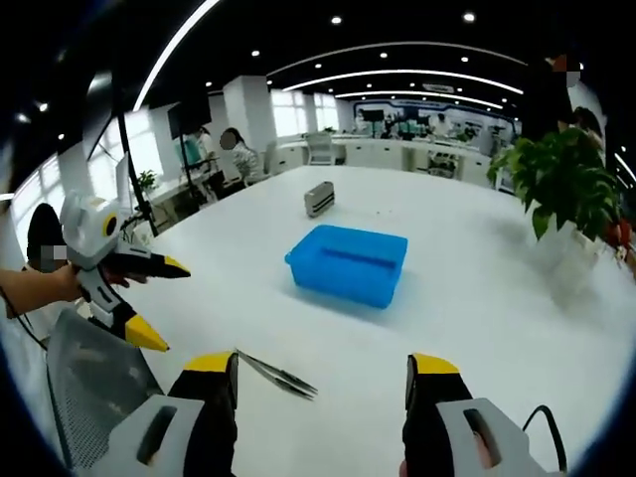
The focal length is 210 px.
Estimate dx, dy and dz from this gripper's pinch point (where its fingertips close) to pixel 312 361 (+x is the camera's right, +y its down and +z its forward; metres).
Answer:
(-0.013, 0.063, 0.097)

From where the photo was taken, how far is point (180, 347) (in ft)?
0.778

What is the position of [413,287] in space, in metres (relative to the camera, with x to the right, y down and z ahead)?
(0.145, 0.052, 0.302)

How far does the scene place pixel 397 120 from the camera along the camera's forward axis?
4.672 metres

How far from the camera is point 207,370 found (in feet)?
0.340

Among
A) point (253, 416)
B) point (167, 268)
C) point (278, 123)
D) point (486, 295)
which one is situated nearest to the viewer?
point (253, 416)

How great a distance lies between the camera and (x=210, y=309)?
30.2 cm

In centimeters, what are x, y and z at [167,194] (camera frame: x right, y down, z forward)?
(-149.8, -58.6, 159.7)

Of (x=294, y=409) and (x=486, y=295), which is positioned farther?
(x=486, y=295)

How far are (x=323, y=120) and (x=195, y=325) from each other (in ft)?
22.806

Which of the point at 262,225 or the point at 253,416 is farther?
the point at 262,225

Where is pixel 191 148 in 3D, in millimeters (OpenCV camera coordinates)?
(-1119, -914, 1398)

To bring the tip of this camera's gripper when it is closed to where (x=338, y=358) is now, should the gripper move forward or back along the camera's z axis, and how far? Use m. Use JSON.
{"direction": "forward", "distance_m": 0.097}

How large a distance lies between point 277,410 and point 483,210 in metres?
0.734

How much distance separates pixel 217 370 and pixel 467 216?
644mm

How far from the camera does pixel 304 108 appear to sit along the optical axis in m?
5.343

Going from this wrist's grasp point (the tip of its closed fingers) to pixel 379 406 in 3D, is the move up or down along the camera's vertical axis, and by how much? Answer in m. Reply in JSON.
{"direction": "down", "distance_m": 0.094}

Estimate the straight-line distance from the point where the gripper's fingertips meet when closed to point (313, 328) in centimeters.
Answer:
14.3

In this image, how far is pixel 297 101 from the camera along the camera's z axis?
5.045 meters

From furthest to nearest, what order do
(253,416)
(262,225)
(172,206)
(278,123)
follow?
(278,123) > (172,206) > (262,225) > (253,416)

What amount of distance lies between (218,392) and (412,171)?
3433 mm

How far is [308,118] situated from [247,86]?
3068mm

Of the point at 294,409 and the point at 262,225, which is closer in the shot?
the point at 294,409

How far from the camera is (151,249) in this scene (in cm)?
51.9

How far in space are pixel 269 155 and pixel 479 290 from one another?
2354mm

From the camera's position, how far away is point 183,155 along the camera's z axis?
1.383 metres

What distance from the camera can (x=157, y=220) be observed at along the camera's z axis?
9.837ft
